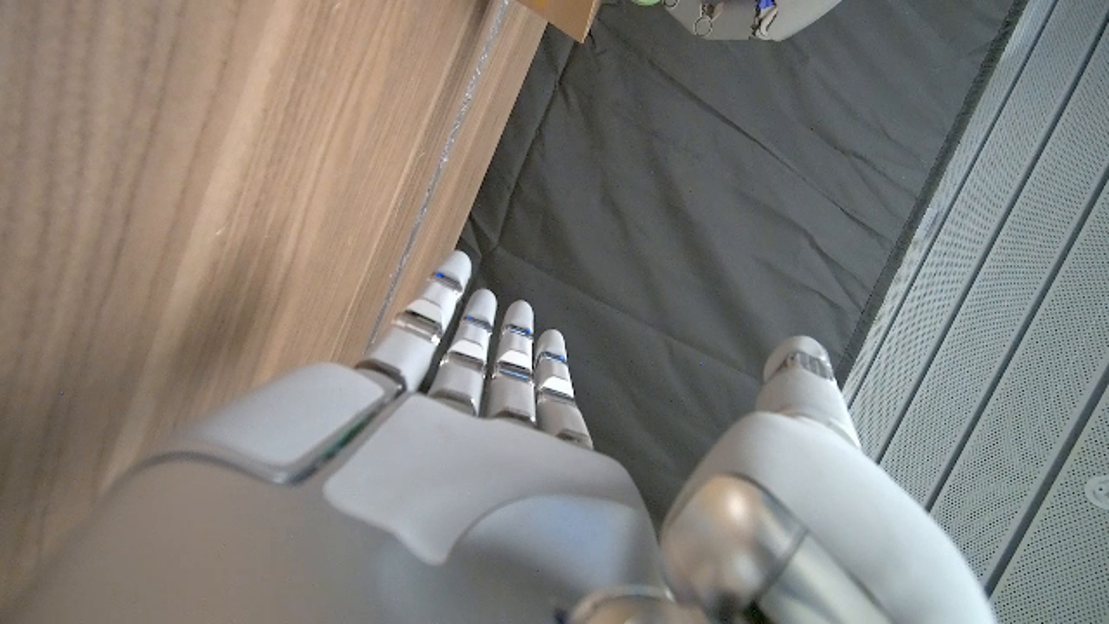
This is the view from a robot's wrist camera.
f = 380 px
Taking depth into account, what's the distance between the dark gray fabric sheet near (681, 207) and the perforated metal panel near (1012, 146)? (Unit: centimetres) 161.6
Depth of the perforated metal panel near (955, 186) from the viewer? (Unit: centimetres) 152.0
